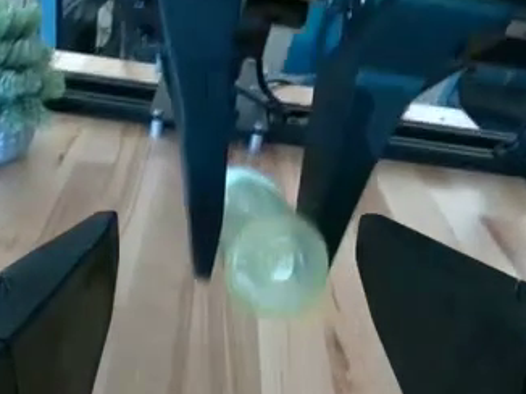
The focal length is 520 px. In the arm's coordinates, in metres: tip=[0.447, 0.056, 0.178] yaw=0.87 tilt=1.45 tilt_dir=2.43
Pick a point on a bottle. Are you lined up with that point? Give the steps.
Bottle: at (270, 259)
Where the gripper would land if lowered straight down: below the image
Error right in the image ≈ 0.009 m
Error up in the image ≈ 0.010 m
Image right, in the arm's axes = (cos(yaw), sin(yaw)) = (cos(0.87), sin(0.87)) = (0.645, 0.764)
Image up, in the arm's axes = (-sin(yaw), cos(yaw)) = (-0.764, 0.645)
Move = error right · image right + error up · image up = 0.009 · (0.645, 0.764) + 0.010 · (-0.764, 0.645) = (-0.002, 0.013) m
New position = tip + move = (0.447, 0.056) + (-0.002, 0.013) = (0.445, 0.069) m
Length of the move = √((-0.002)² + 0.013²) = 0.013 m
Lined up (within 0.02 m)? 0.013 < 0.02, so yes
